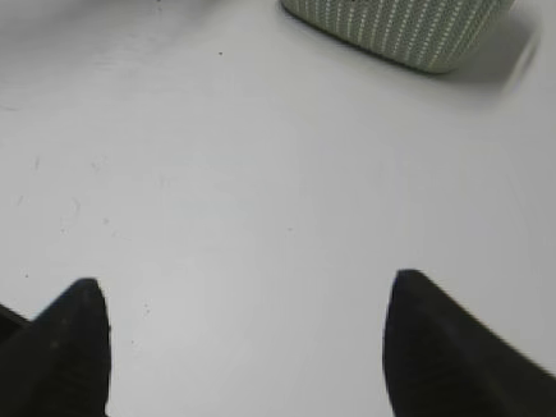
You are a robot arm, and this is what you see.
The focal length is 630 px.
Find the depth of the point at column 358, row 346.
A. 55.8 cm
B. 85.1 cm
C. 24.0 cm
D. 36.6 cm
D
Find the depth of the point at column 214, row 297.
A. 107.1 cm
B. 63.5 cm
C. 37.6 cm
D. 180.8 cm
C
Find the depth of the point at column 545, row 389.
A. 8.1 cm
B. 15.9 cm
A
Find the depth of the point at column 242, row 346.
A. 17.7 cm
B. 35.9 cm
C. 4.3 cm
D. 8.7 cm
B
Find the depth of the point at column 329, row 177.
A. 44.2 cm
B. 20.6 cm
A
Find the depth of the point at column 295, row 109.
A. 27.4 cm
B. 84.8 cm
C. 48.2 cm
C
